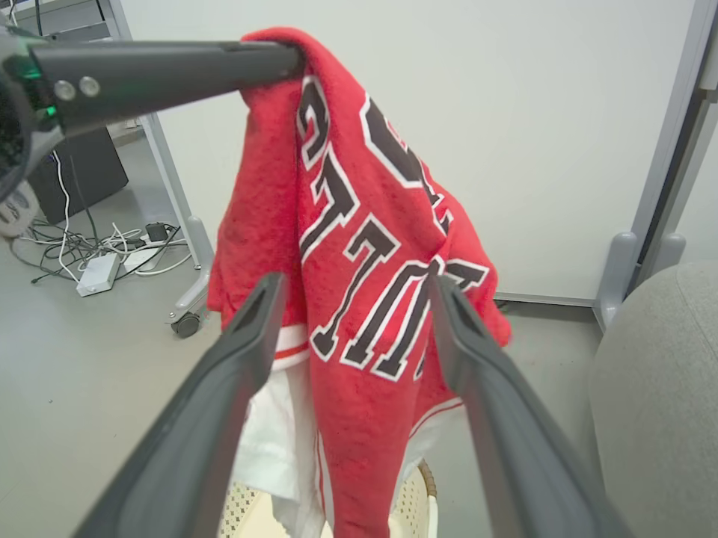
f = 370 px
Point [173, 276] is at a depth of 1154 mm.
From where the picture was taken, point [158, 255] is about 1268 mm away.
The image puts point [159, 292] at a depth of 1080 mm.
